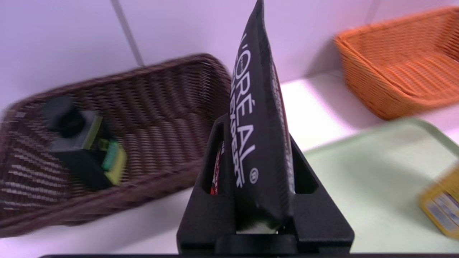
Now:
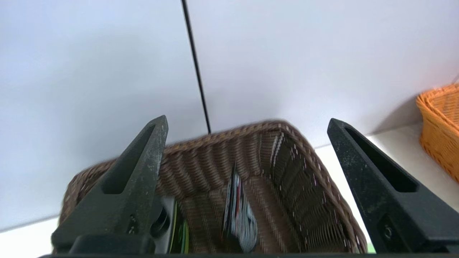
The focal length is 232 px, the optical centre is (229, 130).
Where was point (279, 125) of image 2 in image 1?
[204, 57]
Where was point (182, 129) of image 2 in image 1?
[111, 63]
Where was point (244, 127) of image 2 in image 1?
[173, 60]
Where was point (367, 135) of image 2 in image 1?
[299, 78]
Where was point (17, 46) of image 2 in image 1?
out of view
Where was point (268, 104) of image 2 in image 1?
[192, 38]
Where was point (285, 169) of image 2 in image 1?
[213, 99]
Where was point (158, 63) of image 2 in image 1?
out of view
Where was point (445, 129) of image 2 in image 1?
[352, 59]
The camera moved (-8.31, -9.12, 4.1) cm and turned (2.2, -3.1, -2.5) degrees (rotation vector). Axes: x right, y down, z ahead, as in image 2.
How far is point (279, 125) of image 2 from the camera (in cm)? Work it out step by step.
Match in image 1: (204, 57)
Lens distortion: small
Corrected for the turn = (204, 57) rotated by (-2.2, 3.1, 2.5) degrees = (220, 66)
Disparity in x = 220 - 279 = -59 px
Pixels from centre = 220 - 229 = -9 px
Depth = (focal length * move right - pixels from centre * move ahead) / disparity = (232 * (-8.31) - (-9) * 4.1) / (-59) = (-1927.92 - (-36.9)) / (-59) = -1891.02 / (-59) = 32.1 cm
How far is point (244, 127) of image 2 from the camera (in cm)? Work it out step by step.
Match in image 1: (173, 60)
Lens distortion: small
Corrected for the turn = (173, 60) rotated by (-2.2, 3.1, 2.5) degrees = (189, 68)
Disparity in y = 68 - 127 = -59 px
Pixels from centre = 68 - 130 = -62 px
Depth = (focal length * move down - pixels from centre * move ahead) / disparity = (232 * (-9.12) - (-62) * 4.1) / (-59) = (-2115.84 - (-254.2)) / (-59) = -1861.64 / (-59) = 31.6 cm
